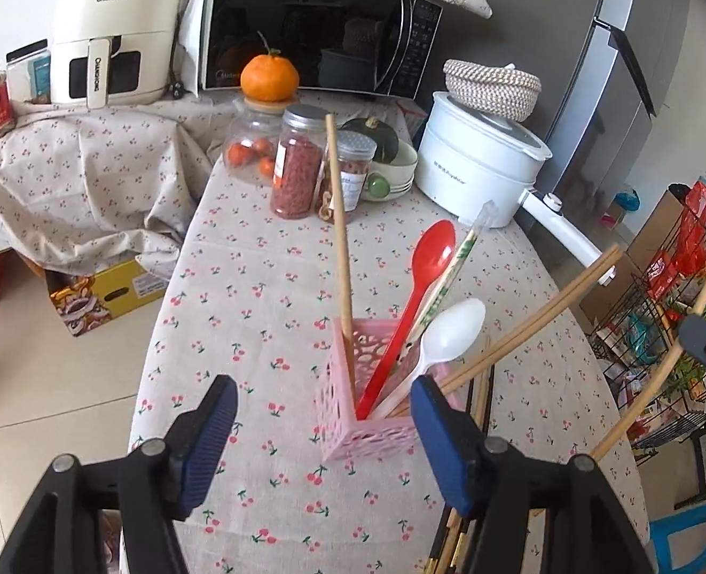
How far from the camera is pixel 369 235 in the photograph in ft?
1.478

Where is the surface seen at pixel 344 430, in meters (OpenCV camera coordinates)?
(-0.004, 0.080, 0.171)

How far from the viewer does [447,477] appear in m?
0.077

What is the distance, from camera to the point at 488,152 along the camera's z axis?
440 millimetres

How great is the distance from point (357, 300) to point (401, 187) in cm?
22.4

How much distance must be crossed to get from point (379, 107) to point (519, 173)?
364 mm

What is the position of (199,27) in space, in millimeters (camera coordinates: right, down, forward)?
(-222, -406, 346)

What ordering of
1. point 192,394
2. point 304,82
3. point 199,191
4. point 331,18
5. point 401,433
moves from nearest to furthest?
1. point 401,433
2. point 192,394
3. point 331,18
4. point 304,82
5. point 199,191

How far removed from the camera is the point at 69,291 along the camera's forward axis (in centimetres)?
43.6

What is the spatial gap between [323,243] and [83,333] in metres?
0.557

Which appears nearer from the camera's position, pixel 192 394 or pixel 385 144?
pixel 192 394

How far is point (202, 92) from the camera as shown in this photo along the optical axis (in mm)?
426

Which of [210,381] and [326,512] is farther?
[210,381]

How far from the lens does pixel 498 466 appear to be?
0.069m

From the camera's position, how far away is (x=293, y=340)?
308mm

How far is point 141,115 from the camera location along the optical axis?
0.399 metres

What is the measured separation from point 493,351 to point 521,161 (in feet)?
1.293

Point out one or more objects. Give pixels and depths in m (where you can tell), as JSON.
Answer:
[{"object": "pink perforated utensil basket", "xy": [364, 433]}, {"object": "cherry-print tablecloth", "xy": [241, 304], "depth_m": 0.318}, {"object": "red spoon", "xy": [417, 294], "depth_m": 0.215}, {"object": "white spoon", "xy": [449, 331], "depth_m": 0.205}, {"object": "microwave", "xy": [316, 32], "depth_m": 0.433}, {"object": "white electric pot", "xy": [476, 160], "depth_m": 0.458}]
